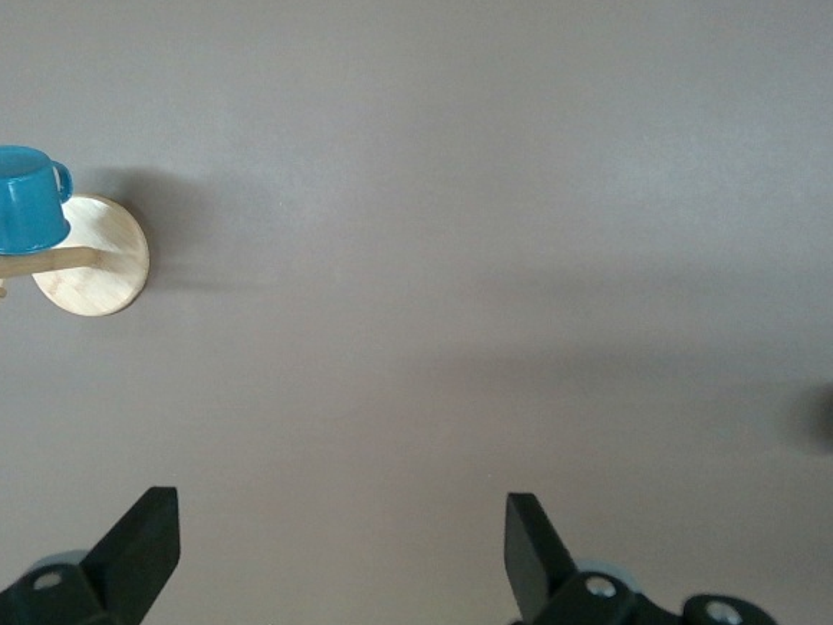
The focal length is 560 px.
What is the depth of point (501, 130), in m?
0.571
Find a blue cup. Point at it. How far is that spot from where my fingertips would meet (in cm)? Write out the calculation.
Where the fingertips would meet: pixel (342, 524), depth ≈ 16.4 cm
Blue cup: pixel (17, 188), depth ≈ 43.5 cm
Ahead = object depth - fingertip depth = 43.5 - 16.4 = 27.1 cm
Right of the fingertips ≈ -27.4 cm
Down from the fingertips ≈ -16.1 cm
Distance = sqrt(ahead^2 + right^2 + down^2) = sqrt(27.1^2 + (-27.4)^2 + (-16.1)^2) = 41.8 cm
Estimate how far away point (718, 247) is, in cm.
58.1
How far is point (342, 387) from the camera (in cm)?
62.1
